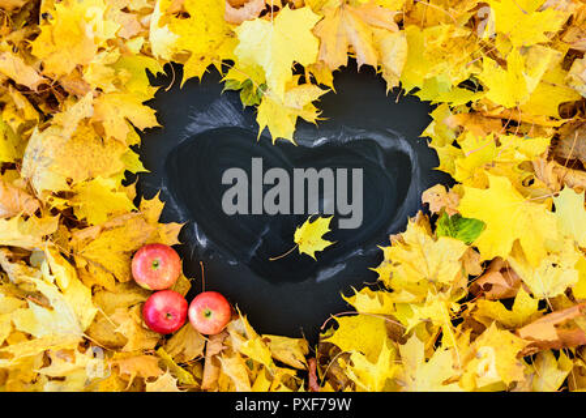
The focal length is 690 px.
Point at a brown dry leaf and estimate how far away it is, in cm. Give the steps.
Pixel: (213, 361)
Edge pixels: (206, 389), (221, 332)
Span in the image = sqrt((221 - 206)**2 + (389 - 332)**2) = 59 px
Real span ~ 8.2 cm
Depth = focal length * real span / span in the image = 690 * 8.2 / 59 = 95.9 cm
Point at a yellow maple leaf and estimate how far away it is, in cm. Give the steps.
Pixel: (69, 158)
Edge pixels: (22, 163), (124, 152)
Span in the image = sqrt((124 - 22)**2 + (163 - 152)**2) = 103 px
Real span ~ 14.0 cm
Depth = focal length * real span / span in the image = 690 * 14.0 / 103 = 93.8 cm
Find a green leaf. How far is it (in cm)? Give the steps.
Pixel: (460, 227)
Edge pixels: (437, 224), (482, 230)
Span in the image = sqrt((482 - 437)**2 + (230 - 224)**2) = 45 px
Real span ~ 6.2 cm
Depth = focal length * real span / span in the image = 690 * 6.2 / 45 = 95.1 cm
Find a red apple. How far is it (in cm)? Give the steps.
Pixel: (155, 267)
Edge pixels: (132, 271), (180, 263)
Span in the image = sqrt((180 - 132)**2 + (271 - 263)**2) = 49 px
Real span ~ 6.7 cm
Depth = focal length * real span / span in the image = 690 * 6.7 / 49 = 94.3 cm
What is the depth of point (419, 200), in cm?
98.1
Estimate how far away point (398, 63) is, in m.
0.953
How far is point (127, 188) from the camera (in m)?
0.980
